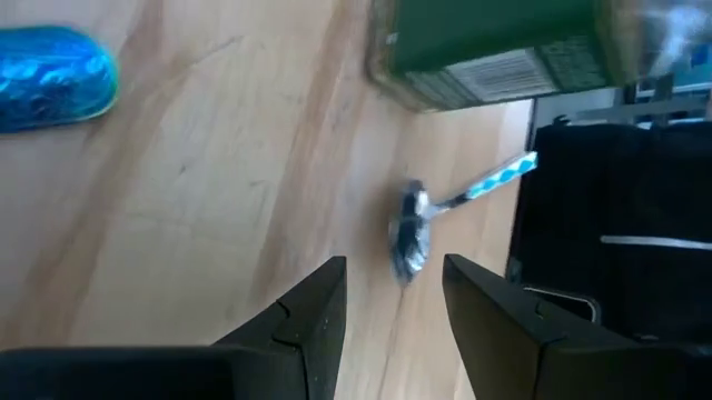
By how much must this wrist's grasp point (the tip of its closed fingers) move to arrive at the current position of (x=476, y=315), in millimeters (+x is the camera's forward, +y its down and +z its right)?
(-28, 6, 17)

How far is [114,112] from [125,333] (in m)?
0.05

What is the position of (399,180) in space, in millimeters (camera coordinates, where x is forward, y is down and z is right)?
(145, -9, 16)

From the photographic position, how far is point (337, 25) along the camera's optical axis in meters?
0.12

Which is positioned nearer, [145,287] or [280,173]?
[145,287]

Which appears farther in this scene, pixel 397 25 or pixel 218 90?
pixel 397 25

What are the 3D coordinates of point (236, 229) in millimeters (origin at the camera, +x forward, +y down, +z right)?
(94, 7, -32)

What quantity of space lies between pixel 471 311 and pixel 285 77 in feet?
0.26

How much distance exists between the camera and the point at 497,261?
22.0 centimetres

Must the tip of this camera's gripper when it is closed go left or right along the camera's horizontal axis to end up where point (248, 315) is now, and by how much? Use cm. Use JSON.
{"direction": "left", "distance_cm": 4.0}

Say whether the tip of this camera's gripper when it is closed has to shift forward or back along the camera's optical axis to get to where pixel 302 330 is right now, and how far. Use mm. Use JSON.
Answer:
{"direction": "back", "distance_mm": 47}

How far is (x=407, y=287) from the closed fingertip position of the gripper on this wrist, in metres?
0.05

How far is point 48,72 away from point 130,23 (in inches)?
0.77

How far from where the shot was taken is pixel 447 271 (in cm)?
10.2

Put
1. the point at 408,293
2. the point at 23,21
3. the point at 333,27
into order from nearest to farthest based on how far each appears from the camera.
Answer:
the point at 23,21, the point at 333,27, the point at 408,293

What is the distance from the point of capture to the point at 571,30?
0.09 meters

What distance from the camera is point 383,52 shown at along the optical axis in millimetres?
124

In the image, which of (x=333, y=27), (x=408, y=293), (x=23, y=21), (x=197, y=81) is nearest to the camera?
(x=23, y=21)

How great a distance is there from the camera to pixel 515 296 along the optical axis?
0.08 metres

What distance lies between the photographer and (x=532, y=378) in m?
0.06

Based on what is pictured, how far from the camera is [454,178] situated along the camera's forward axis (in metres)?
0.18

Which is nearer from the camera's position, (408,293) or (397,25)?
(397,25)

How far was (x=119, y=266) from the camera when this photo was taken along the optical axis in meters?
0.07

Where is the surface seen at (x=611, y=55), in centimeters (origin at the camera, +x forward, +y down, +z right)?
(9.1, -3.8, 6.4)

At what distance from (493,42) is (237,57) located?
2.69 inches

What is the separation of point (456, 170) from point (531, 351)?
0.416ft

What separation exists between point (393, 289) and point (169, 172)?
0.310 ft
